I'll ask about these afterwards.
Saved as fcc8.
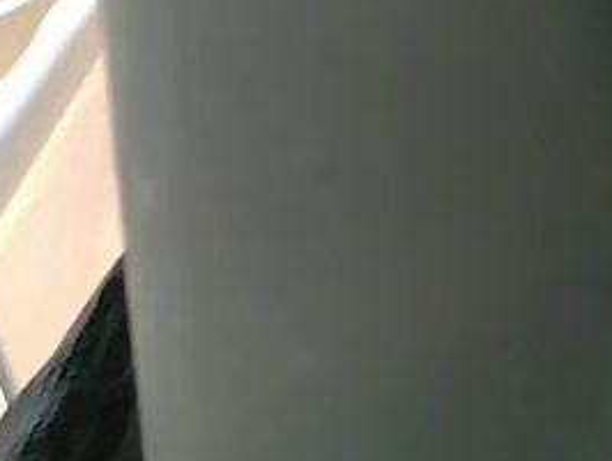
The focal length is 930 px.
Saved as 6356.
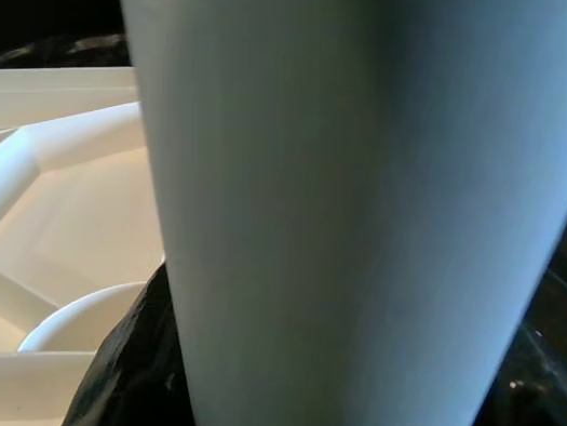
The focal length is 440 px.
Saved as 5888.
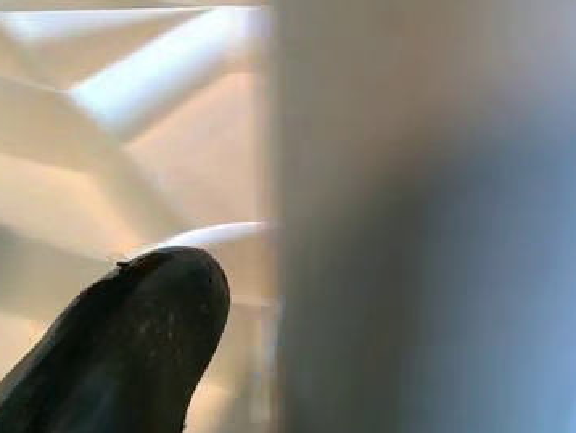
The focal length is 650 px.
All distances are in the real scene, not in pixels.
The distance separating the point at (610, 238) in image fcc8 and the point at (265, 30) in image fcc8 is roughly 2 cm.
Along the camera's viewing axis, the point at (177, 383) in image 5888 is 8 cm out.
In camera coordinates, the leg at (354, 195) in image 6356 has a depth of 5 cm.
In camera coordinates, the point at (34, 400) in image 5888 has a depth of 6 cm.
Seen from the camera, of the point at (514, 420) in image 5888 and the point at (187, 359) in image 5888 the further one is the point at (187, 359) in image 5888.
